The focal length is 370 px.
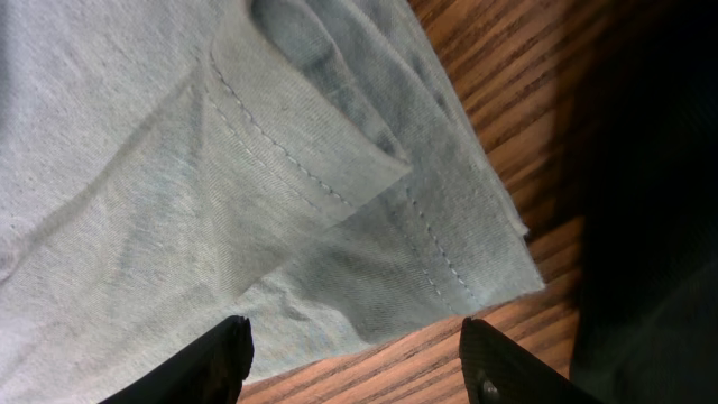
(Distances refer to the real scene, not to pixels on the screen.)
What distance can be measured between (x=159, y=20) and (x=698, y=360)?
0.541ft

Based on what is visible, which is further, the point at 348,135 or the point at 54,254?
the point at 54,254

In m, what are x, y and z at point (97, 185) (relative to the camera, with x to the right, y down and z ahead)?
(-0.078, -0.005, 0.108)

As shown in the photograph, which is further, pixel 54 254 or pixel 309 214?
pixel 54 254

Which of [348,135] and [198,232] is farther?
[198,232]

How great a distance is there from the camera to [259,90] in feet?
0.28

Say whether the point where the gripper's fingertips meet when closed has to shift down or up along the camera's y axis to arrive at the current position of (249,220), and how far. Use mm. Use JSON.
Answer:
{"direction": "up", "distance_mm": 29}

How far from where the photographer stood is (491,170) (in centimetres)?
9.0

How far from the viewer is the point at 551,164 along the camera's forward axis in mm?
88

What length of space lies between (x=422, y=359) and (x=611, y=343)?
0.06 metres

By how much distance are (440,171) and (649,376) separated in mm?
86

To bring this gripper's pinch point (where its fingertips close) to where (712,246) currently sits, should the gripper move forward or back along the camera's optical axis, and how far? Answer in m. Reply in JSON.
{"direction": "back", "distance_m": 0.025}

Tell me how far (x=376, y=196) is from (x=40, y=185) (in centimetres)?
10.5

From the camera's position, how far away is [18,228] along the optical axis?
122mm

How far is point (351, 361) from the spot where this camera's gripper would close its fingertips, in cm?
3.8

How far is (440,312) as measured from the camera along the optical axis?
0.353 ft

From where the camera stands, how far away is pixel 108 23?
3.43 inches

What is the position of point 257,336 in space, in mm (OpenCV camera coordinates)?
(-33, 46, 124)

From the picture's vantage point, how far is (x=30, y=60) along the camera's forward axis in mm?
95

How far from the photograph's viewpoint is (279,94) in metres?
0.09

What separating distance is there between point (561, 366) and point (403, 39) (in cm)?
10.9

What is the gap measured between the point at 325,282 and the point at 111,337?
91 mm

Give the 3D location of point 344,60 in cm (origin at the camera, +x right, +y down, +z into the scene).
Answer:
(-0.2, -3.2, 8.2)

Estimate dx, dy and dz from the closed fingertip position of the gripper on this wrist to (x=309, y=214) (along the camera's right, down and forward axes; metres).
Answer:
(-0.013, -0.031, 0.005)

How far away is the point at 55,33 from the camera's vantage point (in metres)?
0.09
